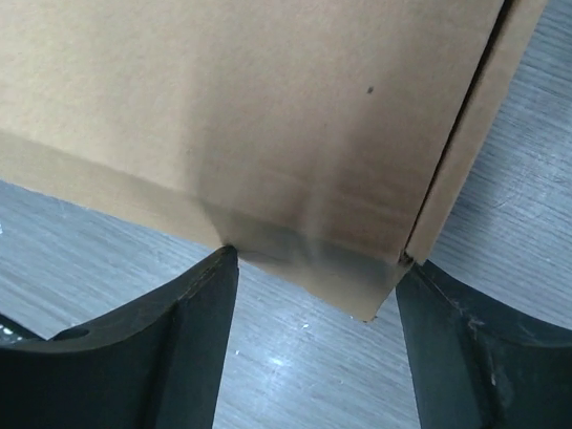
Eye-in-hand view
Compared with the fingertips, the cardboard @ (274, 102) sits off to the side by 0.009 meters left.
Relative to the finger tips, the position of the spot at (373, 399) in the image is lower.
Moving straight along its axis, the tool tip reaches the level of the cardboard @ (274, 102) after 0.008 meters.
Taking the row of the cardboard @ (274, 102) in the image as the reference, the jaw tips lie below it.
